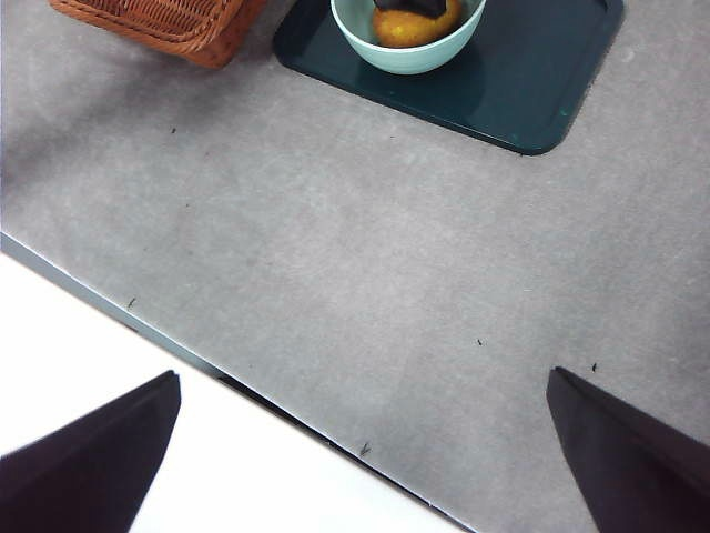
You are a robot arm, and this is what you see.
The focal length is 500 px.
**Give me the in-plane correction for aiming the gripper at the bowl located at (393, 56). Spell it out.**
right two centimetres, up eight centimetres

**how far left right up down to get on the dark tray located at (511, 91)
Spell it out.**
right twelve centimetres, up six centimetres

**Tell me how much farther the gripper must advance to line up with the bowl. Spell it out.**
twenty-nine centimetres

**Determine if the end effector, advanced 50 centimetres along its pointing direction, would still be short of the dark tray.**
no

